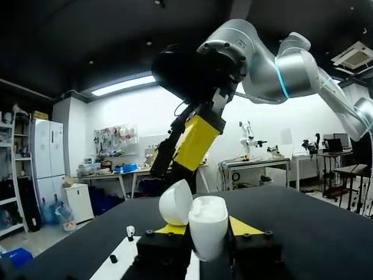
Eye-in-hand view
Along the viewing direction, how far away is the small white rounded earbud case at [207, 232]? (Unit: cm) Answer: 8 cm.
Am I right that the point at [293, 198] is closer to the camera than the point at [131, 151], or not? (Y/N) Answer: Y.
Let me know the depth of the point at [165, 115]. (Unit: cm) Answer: 323 cm.
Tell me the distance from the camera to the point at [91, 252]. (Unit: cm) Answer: 22 cm.
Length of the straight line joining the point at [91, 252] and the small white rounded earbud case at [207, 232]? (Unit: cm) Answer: 30 cm.
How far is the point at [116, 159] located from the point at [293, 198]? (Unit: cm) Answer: 336 cm.
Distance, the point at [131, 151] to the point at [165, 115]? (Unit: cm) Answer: 100 cm.
